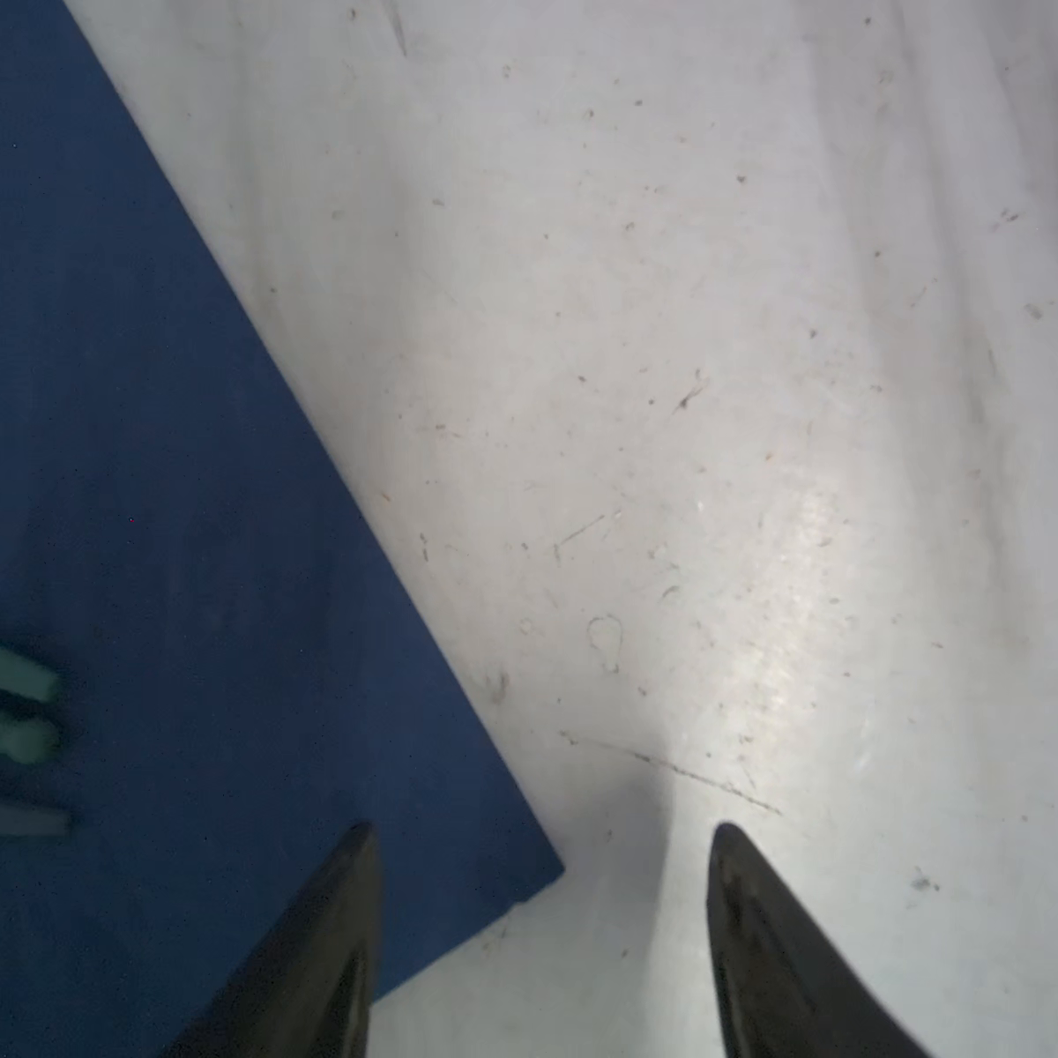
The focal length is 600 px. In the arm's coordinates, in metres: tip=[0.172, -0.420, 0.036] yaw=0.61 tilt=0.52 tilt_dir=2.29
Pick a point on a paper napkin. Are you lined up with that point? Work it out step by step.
Paper napkin: at (38, 413)
Where the gripper would land: (550, 811)
Error right in the image ~ -0.100 m
Error up in the image ~ 0.072 m
Image right, in the arm's axes = (cos(yaw), sin(yaw)) = (cos(0.61), sin(0.61)) = (0.820, 0.573)
Image up, in the arm's axes = (-sin(yaw), cos(yaw)) = (-0.573, 0.820)
Move = error right * image right + error up * image up = -0.100 * (0.820, 0.573) + 0.072 * (-0.573, 0.820) = (-0.123, 0.002) m
New position = tip + move = (0.172, -0.420) + (-0.123, 0.002) = (0.049, -0.418) m
Distance to move = sqrt((-0.123)**2 + 0.002**2) = 0.123 m
Lined up (within 0.02 m)? 0.123 >= 0.02, so no
